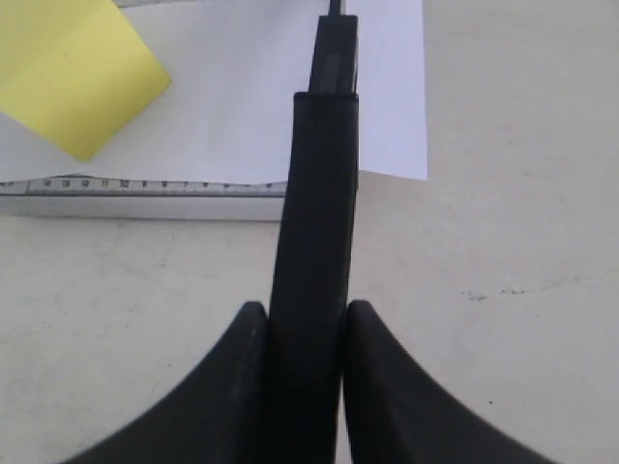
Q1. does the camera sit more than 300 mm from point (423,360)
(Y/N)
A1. N

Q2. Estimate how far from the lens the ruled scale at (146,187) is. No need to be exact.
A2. ~225 mm

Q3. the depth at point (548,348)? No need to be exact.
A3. ~212 mm

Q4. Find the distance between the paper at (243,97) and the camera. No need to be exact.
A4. ~227 mm

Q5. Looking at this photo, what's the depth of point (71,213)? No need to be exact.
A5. ~254 mm

